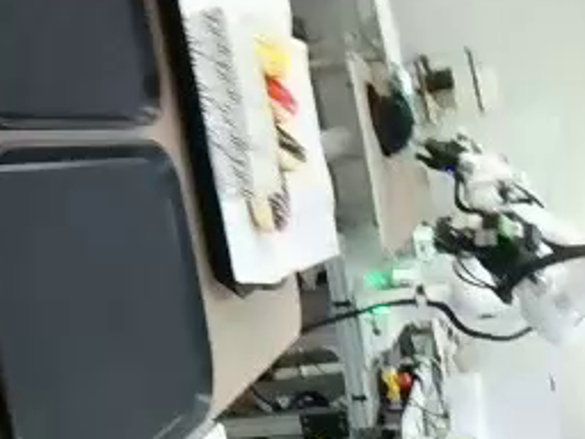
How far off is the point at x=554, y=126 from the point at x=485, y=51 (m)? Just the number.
0.53
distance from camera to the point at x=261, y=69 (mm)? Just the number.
1006
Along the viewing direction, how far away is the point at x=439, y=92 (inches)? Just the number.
163
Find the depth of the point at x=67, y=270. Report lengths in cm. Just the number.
57
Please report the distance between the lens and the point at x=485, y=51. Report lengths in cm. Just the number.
420
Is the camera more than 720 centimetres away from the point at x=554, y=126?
No.
